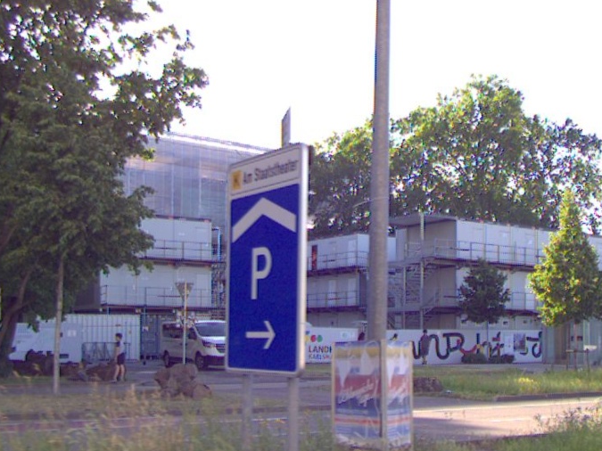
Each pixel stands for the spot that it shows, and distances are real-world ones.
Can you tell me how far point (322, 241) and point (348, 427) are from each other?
2061 mm

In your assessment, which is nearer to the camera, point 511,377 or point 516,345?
point 511,377

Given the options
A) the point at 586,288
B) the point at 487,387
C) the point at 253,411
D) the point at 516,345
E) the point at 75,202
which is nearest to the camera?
the point at 253,411

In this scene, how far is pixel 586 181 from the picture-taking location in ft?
243

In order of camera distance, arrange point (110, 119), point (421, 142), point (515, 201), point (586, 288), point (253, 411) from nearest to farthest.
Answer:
point (253, 411)
point (110, 119)
point (586, 288)
point (515, 201)
point (421, 142)

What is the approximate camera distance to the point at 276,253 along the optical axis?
595cm

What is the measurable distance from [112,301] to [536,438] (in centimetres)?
4874

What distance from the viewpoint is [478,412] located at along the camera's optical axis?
50.8 feet

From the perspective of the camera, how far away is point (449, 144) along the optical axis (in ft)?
259

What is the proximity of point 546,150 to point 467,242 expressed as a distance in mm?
20134

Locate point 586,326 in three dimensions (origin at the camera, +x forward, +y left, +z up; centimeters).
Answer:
(4603, -1513, -513)

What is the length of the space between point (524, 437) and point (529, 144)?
72428 mm

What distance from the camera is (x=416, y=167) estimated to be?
241 ft

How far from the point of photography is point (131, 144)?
2480cm

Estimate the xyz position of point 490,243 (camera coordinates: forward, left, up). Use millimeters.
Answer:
(57110, -12341, -1170)

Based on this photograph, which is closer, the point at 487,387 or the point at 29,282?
the point at 487,387

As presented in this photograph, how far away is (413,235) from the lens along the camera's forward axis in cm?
5841

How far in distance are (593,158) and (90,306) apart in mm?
43225

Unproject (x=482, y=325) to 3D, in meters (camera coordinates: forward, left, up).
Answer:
(51.83, -10.83, -5.75)

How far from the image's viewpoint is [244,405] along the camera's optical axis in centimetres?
1801

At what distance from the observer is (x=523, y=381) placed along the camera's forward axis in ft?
75.8

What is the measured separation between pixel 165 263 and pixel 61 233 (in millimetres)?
35251

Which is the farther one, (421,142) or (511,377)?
(421,142)
